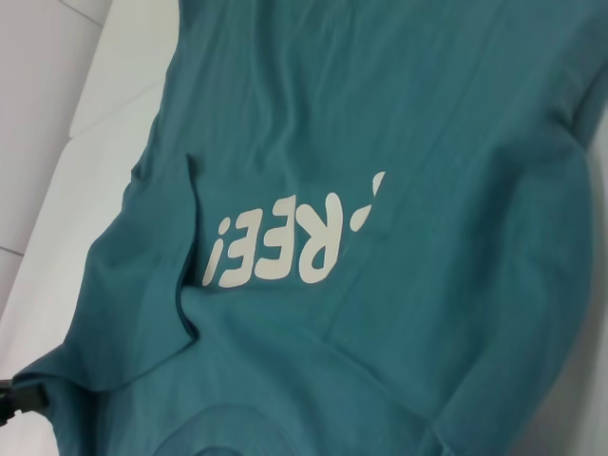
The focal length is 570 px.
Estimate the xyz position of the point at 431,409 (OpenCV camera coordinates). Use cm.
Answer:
(4.8, 7.0, 22.5)

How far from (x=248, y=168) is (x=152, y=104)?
0.258 metres

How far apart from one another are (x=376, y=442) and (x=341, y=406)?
27mm

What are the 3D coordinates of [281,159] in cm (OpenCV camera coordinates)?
(-1.8, -4.8, 38.3)

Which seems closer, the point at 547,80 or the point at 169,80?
the point at 547,80

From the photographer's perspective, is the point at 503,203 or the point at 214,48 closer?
the point at 503,203

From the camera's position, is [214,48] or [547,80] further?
[214,48]

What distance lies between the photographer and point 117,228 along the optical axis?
1.623 ft

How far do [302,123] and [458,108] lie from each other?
0.420 ft

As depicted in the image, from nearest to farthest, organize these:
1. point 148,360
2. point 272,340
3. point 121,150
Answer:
point 272,340 < point 148,360 < point 121,150

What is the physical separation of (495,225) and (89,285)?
351 mm

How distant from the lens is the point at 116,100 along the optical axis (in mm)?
723

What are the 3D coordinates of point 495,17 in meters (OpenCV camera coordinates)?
(0.090, -0.103, 0.281)

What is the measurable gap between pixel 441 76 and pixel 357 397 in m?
0.165

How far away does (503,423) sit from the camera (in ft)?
0.671

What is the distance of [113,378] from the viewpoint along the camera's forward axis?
1.455 ft

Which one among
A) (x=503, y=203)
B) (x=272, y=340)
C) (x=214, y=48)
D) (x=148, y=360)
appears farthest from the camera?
(x=214, y=48)

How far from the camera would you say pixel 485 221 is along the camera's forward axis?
9.22 inches

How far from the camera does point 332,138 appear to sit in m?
0.351

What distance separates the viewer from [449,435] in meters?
0.217

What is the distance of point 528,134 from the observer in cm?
23.7

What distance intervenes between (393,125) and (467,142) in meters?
0.059

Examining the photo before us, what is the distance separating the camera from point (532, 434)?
203 millimetres
